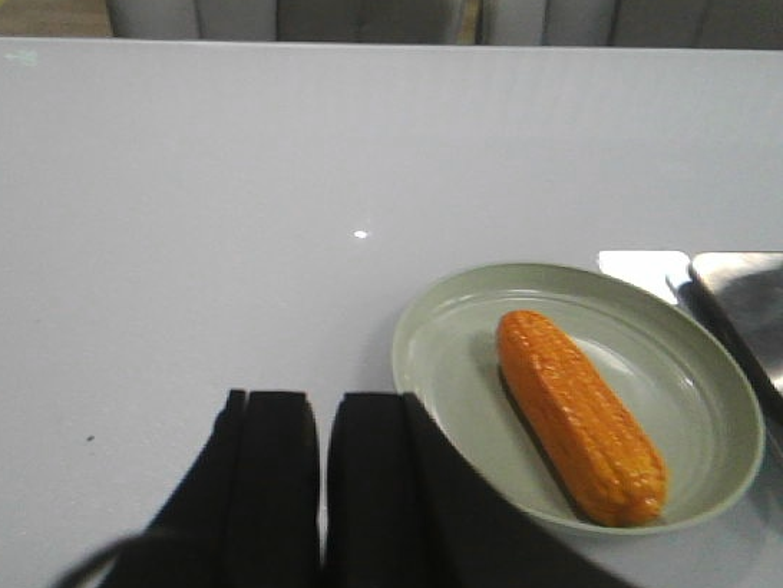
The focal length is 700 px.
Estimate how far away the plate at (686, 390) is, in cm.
39.2
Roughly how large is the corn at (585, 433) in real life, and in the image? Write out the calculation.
Real size: about 13.0 cm
Opposite edges: (503, 318), (647, 519)
Size in the image = sqrt((647 - 503)^2 + (519 - 318)^2) = 247 px
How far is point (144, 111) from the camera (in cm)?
68.3
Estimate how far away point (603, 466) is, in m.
0.330
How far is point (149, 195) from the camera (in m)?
0.570
